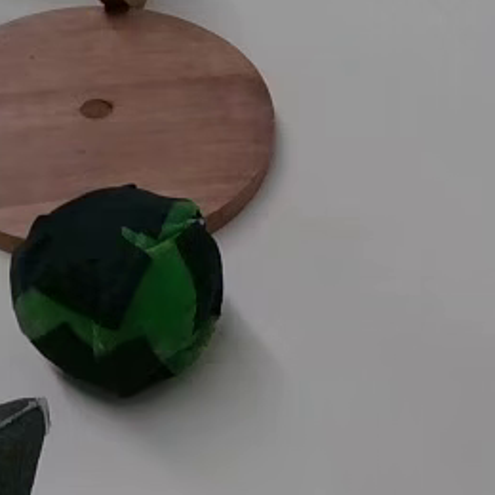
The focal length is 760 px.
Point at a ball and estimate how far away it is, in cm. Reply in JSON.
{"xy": [118, 290], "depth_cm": 19.3}
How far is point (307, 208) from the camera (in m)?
0.29
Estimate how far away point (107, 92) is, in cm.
30.4
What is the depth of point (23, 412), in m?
0.10
